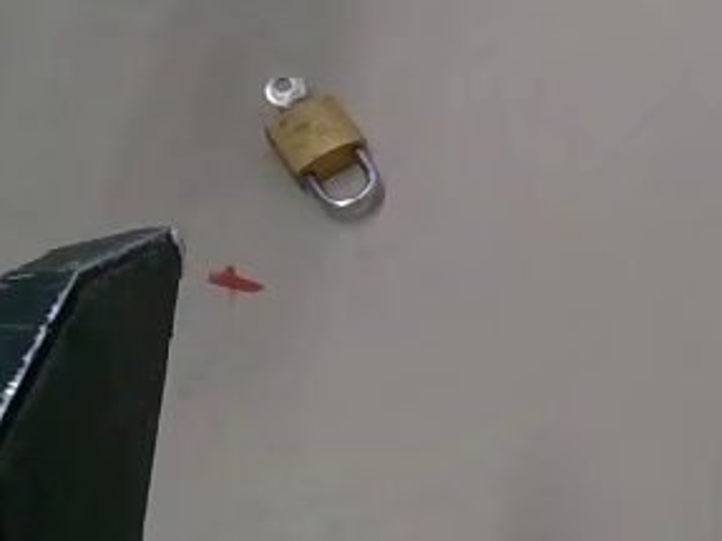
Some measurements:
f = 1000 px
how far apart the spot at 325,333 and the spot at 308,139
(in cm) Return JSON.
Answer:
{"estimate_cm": 5.9}
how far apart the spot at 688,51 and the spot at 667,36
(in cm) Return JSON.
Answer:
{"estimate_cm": 0.9}
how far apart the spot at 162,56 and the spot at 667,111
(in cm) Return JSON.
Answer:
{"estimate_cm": 15.6}
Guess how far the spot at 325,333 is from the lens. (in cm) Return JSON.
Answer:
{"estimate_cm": 24.9}
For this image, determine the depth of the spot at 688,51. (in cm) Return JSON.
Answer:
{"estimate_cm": 29.0}
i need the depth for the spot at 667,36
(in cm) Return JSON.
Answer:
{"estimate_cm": 29.5}
